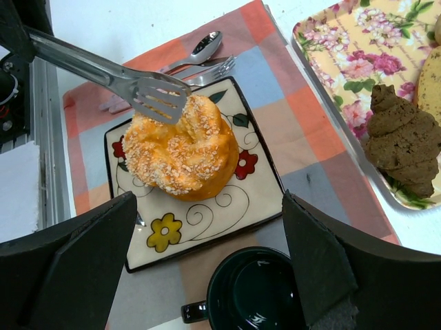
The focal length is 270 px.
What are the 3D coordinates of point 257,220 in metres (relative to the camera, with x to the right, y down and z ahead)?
(0.041, 0.058, 0.304)

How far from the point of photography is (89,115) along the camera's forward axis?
1.453 feet

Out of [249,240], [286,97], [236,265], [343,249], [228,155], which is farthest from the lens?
[286,97]

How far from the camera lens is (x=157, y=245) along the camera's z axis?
32.6 cm

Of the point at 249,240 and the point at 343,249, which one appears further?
the point at 249,240

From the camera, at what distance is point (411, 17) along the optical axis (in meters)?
0.36

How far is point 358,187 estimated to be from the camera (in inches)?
11.79

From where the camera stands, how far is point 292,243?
0.13 metres

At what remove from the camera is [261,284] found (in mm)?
290

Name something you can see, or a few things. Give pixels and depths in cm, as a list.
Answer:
- bread [183, 148]: 29.2 cm

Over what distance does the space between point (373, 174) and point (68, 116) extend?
46.7cm

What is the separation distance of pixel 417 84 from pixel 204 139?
0.25 metres

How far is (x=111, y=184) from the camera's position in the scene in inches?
14.60

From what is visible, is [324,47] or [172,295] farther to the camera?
[324,47]

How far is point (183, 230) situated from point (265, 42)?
0.29 metres

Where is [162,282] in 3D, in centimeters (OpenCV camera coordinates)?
(-7.0, 13.6, 32.2)

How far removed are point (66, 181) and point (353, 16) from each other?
1.617 ft

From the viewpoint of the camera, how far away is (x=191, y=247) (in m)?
0.31
